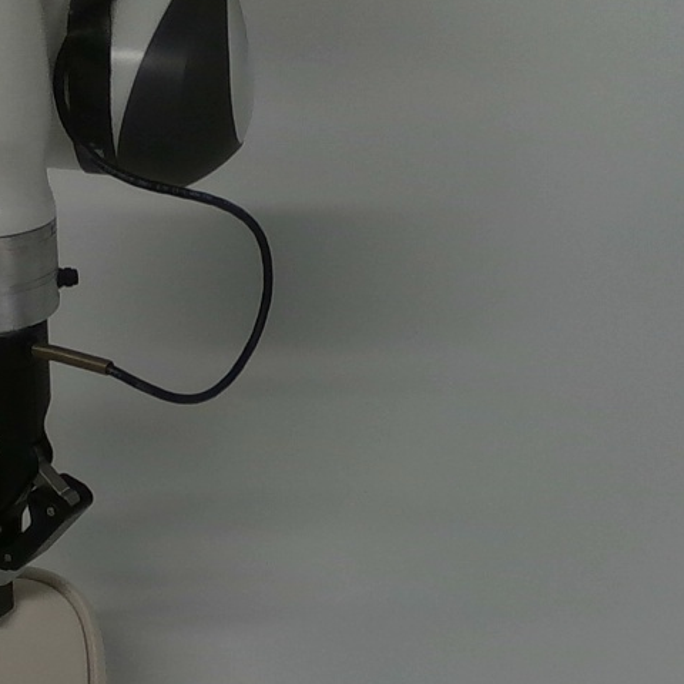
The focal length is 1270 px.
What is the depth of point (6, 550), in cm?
66.7
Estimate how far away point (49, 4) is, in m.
0.615
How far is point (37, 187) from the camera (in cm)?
58.7
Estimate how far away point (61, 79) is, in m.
0.615
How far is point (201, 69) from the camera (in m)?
0.610
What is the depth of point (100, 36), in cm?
61.0
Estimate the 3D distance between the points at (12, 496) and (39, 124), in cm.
19.0
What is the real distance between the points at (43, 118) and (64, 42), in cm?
6.0
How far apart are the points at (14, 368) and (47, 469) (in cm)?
6.0
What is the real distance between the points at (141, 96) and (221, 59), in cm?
4.3
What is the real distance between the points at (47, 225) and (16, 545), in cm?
17.0
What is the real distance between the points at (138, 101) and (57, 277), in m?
0.094
